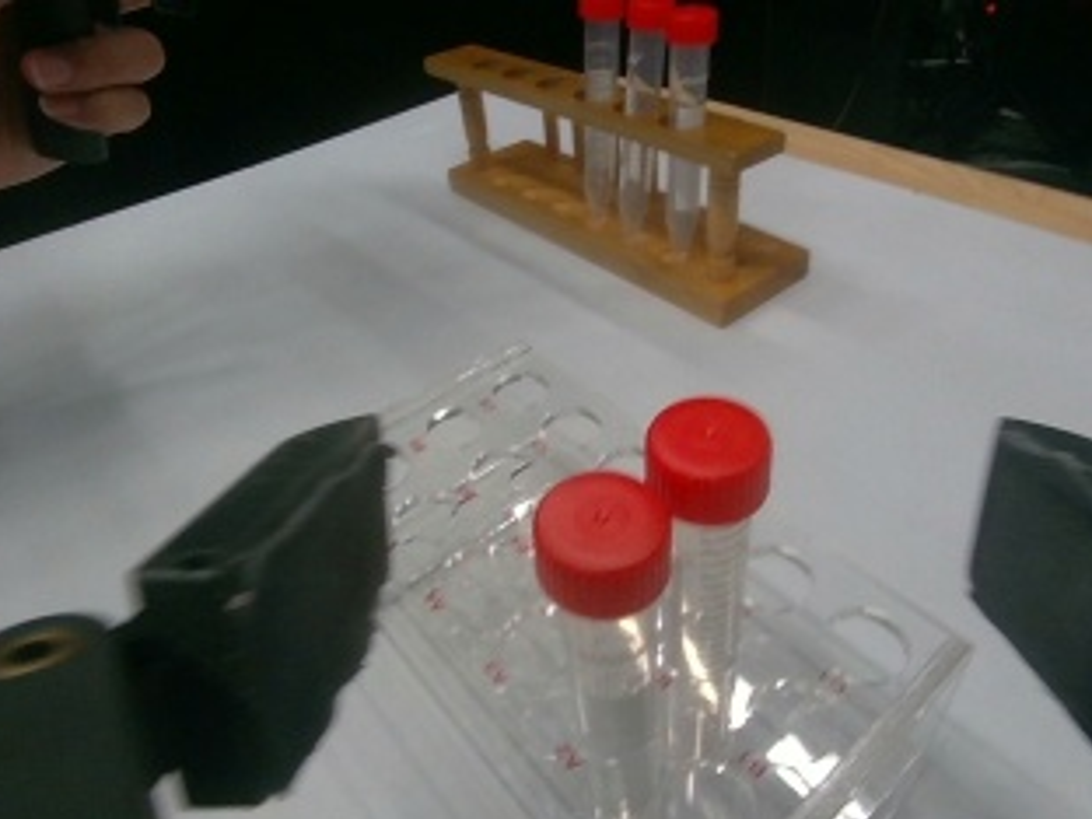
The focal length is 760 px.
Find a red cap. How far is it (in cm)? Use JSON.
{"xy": [705, 435], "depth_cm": 12.5}
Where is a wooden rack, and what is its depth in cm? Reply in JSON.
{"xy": [743, 264], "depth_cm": 38.1}
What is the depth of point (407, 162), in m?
0.550
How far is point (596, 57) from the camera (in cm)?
36.5
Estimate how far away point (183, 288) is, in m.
0.433
